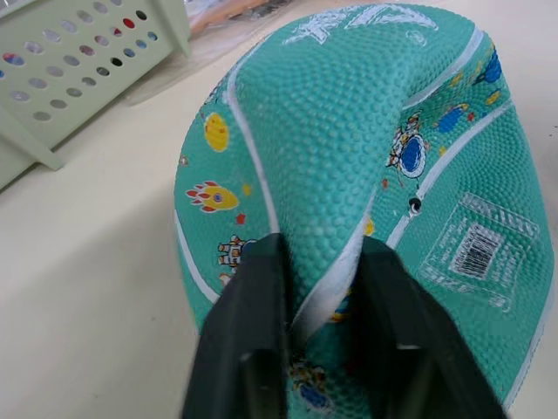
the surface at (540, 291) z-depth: 140 millimetres.
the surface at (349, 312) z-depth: 72 millimetres.
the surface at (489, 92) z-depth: 148 millimetres.
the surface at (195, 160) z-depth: 132 millimetres.
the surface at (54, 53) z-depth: 273 millimetres.
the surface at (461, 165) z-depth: 154 millimetres.
